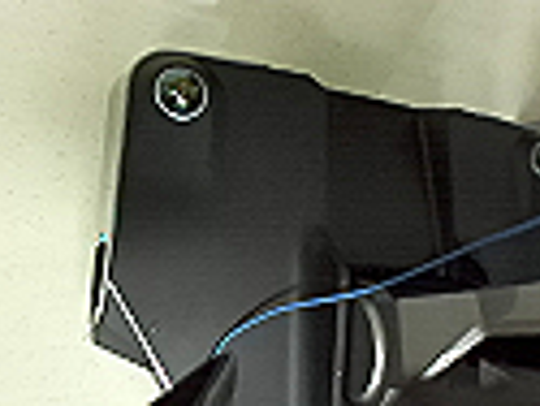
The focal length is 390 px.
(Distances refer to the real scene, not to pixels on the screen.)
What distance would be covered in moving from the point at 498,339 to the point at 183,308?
11.51 inches

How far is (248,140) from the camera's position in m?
0.439

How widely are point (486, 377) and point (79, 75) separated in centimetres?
69.8

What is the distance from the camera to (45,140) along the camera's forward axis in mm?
652

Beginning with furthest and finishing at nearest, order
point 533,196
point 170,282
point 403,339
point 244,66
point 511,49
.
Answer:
1. point 511,49
2. point 533,196
3. point 244,66
4. point 170,282
5. point 403,339

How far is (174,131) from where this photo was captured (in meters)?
0.418

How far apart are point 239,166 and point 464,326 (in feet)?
0.870

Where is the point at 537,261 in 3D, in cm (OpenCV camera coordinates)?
(39.6, 8.6, 56.2)

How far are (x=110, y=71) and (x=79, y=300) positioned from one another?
382 millimetres

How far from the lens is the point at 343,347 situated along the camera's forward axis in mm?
382

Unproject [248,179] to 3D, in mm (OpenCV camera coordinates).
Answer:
(-23, -26, 433)

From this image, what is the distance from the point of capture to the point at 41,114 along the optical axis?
2.139ft

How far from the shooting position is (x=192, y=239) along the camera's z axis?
40.8cm

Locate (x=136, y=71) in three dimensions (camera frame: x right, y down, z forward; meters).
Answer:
(-0.138, -0.136, 0.413)

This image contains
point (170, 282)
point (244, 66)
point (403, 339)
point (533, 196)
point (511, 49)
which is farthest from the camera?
point (511, 49)

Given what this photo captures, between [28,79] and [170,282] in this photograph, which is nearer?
[170,282]

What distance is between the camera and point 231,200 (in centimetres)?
42.4

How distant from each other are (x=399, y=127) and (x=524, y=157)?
0.660 feet

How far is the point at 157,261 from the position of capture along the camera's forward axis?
15.62 inches

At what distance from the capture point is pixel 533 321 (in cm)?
26.2

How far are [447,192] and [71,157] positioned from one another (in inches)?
23.11

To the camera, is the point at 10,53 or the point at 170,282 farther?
the point at 10,53

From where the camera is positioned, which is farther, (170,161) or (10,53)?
(10,53)
